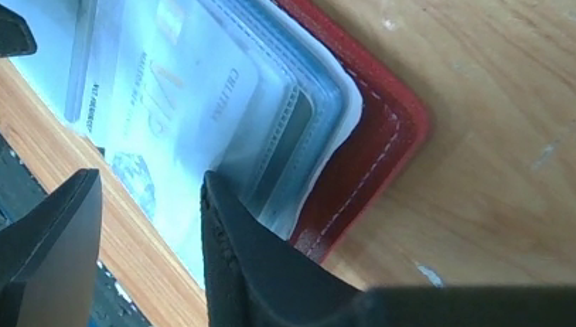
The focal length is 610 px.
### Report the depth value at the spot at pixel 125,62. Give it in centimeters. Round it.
15 centimeters

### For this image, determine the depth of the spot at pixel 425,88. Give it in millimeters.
110 millimeters

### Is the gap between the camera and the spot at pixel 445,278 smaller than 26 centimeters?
yes

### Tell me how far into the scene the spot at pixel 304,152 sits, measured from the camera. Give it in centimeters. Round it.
12 centimeters

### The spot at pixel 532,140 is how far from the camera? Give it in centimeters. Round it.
10 centimeters

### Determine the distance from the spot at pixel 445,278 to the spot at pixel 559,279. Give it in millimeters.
22 millimeters

